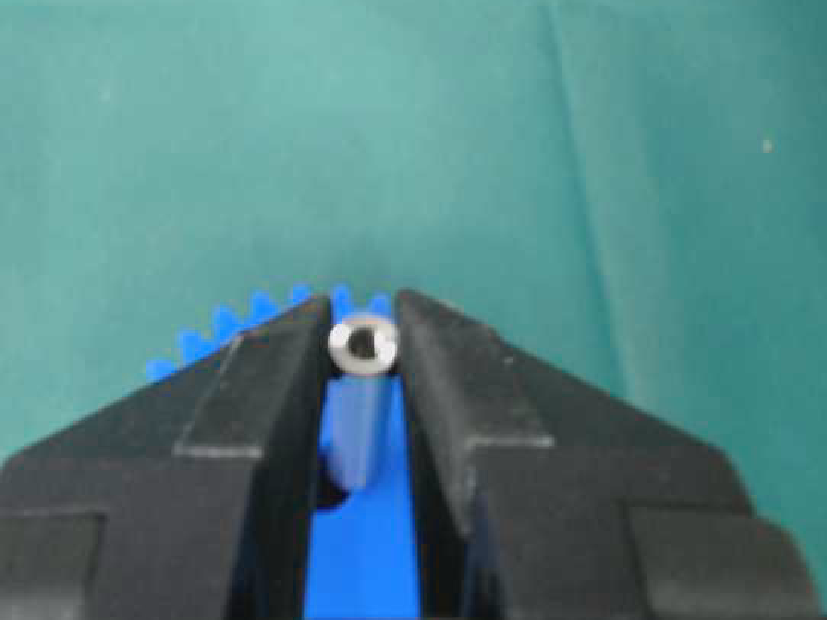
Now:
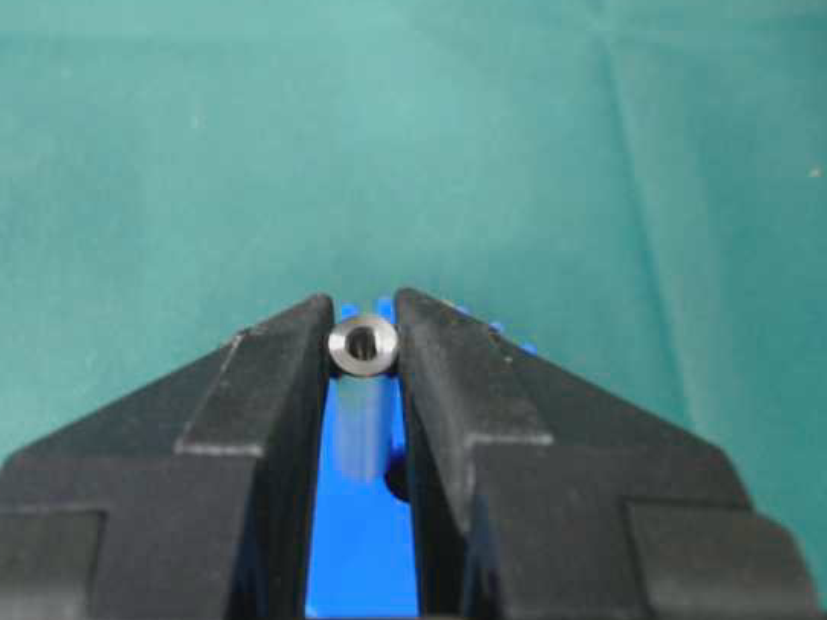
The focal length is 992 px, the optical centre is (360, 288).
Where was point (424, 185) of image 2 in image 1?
[351, 163]
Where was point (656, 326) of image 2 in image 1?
[596, 314]
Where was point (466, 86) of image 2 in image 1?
[398, 55]
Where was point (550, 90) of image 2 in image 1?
[488, 59]
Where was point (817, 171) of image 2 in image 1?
[770, 146]
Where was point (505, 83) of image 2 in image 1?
[440, 51]
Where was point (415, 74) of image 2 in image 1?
[344, 41]
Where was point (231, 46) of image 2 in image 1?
[145, 12]
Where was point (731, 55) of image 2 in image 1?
[682, 20]
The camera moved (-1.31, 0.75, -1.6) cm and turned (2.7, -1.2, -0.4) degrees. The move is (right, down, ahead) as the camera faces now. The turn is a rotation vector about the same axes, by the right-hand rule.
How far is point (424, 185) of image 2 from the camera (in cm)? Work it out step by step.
In image 1: (351, 163)
Lens distortion: small
Corrected for the turn = (351, 163) rotated by (-2.7, 1.2, 0.4) degrees = (372, 210)
Shift in x = 372 - 424 = -52 px
Pixels from centre = 372 - 360 = 12 px
Depth = (focal length * move right - pixels from centre * move ahead) / shift = (992 * (-1.31) - 12 * (-1.6)) / (-52) = (-1299.52 - (-19.2)) / (-52) = -1280.32 / (-52) = 24.6 cm
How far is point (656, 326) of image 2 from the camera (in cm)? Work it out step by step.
In image 1: (596, 314)
Lens distortion: small
Corrected for the turn = (596, 314) rotated by (-2.7, 1.2, 0.4) degrees = (618, 363)
Shift in x = 618 - 656 = -38 px
Pixels from centre = 618 - 360 = 258 px
Depth = (focal length * move right - pixels from centre * move ahead) / shift = (992 * (-1.31) - 258 * (-1.6)) / (-38) = (-1299.52 - (-412.8)) / (-38) = -886.72 / (-38) = 23.3 cm
